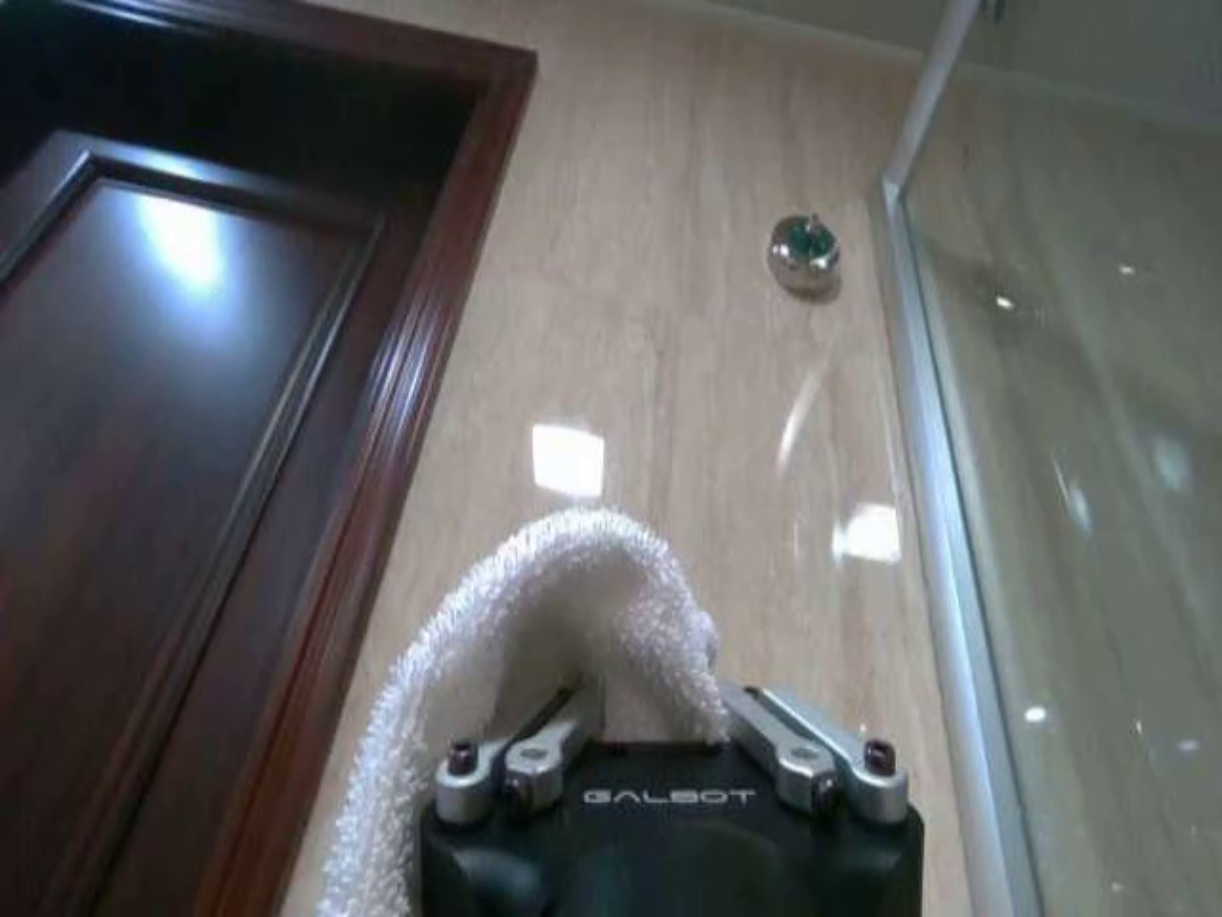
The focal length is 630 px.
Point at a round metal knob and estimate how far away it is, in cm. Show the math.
Pixel: (804, 255)
Opposite edges: (766, 257), (839, 257)
Size in the image = 839 − 766 = 73 px
True size ≈ 9.4 cm
Distance = focal length × true size ÷ size in the image = 630 × 9.4 ÷ 73 = 81.1 cm
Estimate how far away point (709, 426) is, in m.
0.690
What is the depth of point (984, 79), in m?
0.775
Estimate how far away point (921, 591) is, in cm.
61.2
